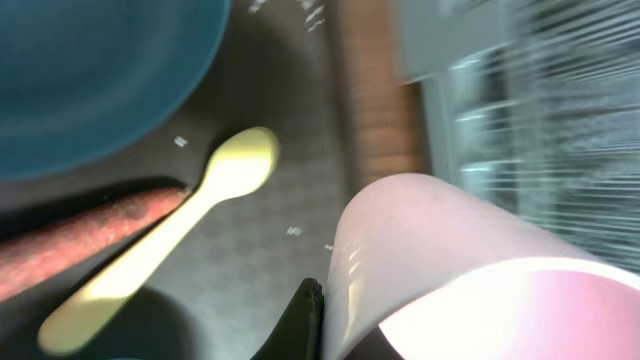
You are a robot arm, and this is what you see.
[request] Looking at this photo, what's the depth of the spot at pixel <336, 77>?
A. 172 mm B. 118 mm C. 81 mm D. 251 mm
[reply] D.
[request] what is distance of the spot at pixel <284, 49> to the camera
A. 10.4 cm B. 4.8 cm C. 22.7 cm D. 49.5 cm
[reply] C.
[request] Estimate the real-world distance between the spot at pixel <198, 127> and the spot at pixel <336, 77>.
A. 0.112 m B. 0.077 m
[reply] A.
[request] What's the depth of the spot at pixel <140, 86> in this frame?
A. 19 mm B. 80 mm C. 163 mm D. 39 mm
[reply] C.
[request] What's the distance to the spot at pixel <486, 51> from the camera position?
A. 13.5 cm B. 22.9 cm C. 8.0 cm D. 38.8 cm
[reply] B.
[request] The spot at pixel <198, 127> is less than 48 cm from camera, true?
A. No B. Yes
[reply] B.
